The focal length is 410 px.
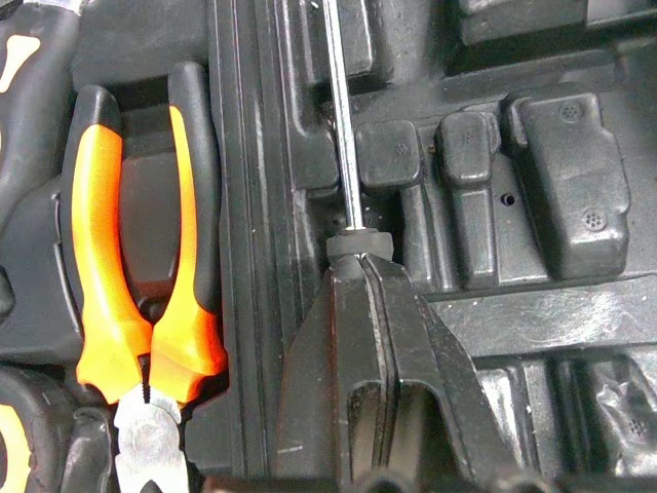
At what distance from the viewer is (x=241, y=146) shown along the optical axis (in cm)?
11.4

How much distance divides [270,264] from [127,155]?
7.0 centimetres

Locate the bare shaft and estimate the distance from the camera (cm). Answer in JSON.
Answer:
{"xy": [341, 114], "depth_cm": 11.3}

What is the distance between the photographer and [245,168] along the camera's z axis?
0.370 feet

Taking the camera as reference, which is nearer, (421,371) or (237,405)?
(421,371)

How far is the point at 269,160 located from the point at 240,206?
1.5 centimetres

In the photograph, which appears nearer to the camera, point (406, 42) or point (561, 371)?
point (561, 371)

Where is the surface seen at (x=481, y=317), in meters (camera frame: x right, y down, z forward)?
(0.039, 0.017, 0.103)

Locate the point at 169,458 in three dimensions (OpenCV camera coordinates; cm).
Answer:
(-4.1, 5.5, 10.6)

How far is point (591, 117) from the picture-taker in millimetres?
100

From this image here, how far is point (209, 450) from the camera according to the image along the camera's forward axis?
104 mm

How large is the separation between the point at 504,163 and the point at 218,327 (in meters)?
0.090

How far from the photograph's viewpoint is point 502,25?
0.363 ft

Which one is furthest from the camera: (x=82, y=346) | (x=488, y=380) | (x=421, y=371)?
(x=82, y=346)

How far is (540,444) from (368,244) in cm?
6.4

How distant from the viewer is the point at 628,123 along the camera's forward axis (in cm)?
11.2

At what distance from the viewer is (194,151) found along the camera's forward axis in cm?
11.7

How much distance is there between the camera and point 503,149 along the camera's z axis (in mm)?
109
